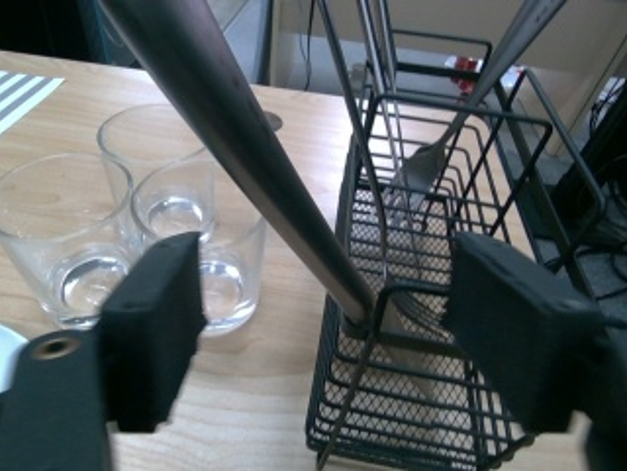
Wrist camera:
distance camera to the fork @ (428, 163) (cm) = 29.2
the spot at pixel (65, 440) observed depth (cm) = 4.5
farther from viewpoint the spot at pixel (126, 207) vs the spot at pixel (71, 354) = spot at pixel (126, 207)
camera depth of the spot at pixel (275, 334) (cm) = 26.6
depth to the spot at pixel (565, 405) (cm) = 7.2
